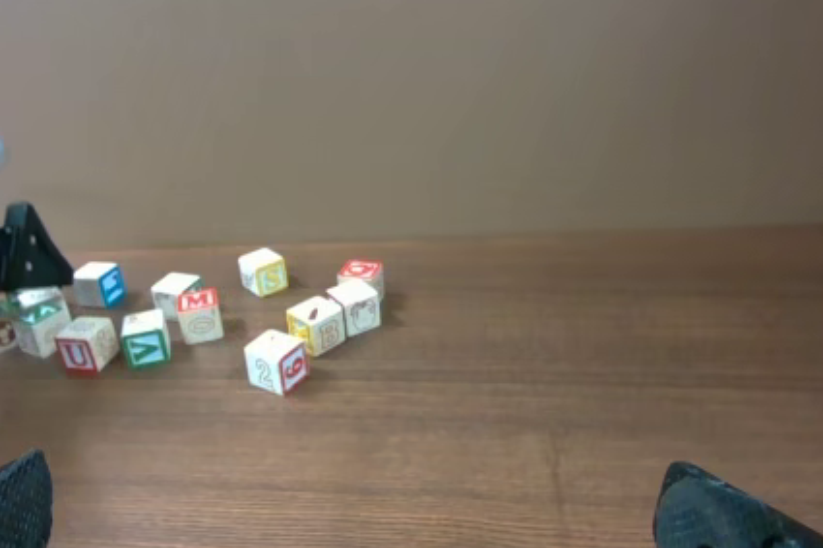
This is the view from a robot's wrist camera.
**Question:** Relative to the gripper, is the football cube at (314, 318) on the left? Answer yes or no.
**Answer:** yes

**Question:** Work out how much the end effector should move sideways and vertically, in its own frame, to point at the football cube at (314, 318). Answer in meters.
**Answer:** left: 0.030 meters / down: 0.152 meters

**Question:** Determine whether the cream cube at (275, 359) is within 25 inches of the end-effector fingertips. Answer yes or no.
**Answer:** yes

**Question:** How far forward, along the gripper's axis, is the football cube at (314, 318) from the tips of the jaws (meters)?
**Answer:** 0.320 meters

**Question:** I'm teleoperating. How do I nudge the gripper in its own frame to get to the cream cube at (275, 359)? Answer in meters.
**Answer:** left: 0.053 meters / down: 0.157 meters / forward: 0.276 meters

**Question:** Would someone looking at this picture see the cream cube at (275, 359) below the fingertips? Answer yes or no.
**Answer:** no

